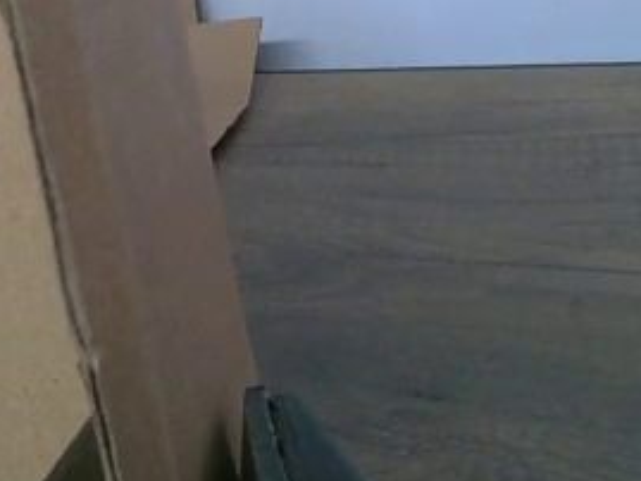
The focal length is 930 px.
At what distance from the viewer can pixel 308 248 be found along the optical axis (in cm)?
41.7

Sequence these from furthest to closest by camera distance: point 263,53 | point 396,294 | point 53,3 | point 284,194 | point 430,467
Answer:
point 263,53
point 284,194
point 396,294
point 430,467
point 53,3

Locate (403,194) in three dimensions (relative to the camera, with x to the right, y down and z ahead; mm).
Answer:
(37, -22, 440)

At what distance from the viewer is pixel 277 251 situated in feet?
1.375

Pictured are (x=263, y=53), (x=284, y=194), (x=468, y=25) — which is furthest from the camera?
(x=263, y=53)

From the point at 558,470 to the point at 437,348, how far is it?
6.5 cm

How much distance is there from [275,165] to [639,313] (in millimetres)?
194

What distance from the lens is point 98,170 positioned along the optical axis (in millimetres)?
64

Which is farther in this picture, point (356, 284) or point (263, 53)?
point (263, 53)

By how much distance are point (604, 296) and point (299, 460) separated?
30.2 cm

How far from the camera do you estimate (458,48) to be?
564 mm

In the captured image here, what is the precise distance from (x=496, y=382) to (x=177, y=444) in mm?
276

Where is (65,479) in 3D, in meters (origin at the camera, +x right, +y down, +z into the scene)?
(-0.020, 0.019, 0.075)

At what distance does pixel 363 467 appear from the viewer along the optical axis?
316mm

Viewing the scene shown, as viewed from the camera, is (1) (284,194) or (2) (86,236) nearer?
(2) (86,236)

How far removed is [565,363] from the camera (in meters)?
0.340

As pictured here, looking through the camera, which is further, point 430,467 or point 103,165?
point 430,467

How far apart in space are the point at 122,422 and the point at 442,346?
294 mm

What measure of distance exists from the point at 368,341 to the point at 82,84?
12.08 inches

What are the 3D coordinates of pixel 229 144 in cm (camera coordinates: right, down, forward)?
(-5.0, -5.3, 50.7)

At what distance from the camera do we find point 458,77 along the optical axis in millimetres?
524

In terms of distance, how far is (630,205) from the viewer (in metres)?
0.405

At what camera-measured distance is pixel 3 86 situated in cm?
12.8
